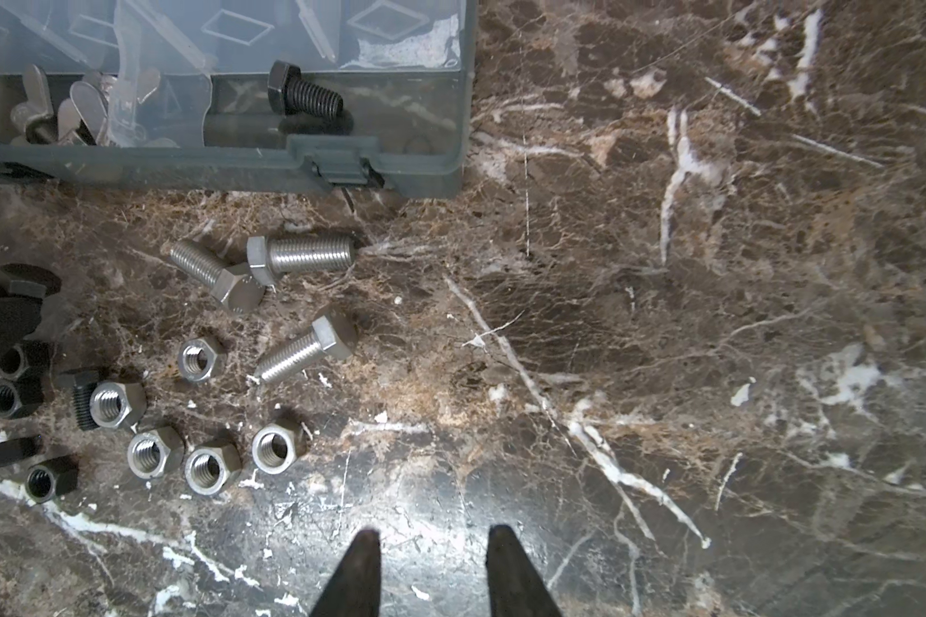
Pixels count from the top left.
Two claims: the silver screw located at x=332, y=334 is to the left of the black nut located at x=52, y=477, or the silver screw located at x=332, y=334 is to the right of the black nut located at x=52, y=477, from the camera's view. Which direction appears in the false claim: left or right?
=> left
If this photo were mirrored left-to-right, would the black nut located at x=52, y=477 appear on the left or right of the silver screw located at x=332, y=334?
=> right
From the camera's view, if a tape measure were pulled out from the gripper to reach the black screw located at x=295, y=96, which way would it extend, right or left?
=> left
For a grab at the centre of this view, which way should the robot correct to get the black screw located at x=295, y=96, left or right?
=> left
